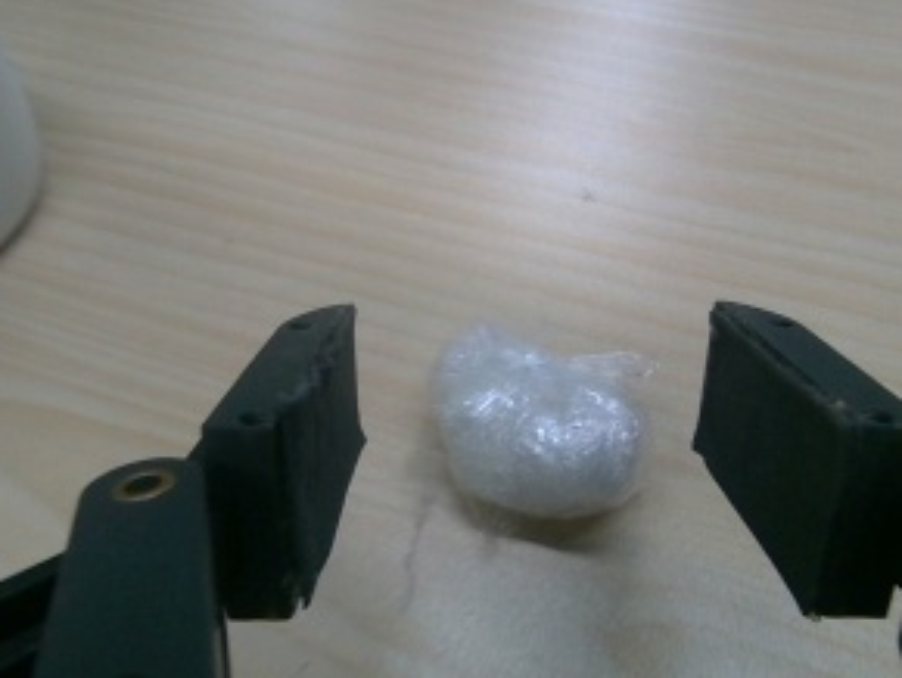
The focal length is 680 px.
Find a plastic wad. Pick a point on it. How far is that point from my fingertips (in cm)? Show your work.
Where the fingertips would meet: pixel (522, 343), depth ≈ 11.2 cm
Plastic wad: pixel (542, 427), depth ≈ 13.3 cm
Forward = object depth − fingertip depth = 13.3 − 11.2 = 2.1 cm
Right of the fingertips ≈ 0.6 cm
Down from the fingertips ≈ 1.8 cm
Straight-line distance = √(forward² + right² + down²) = √(2.1² + 0.6² + 1.8²) = 2.8 cm
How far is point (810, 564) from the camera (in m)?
0.074
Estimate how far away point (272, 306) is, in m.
0.170
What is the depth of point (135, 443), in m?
0.145
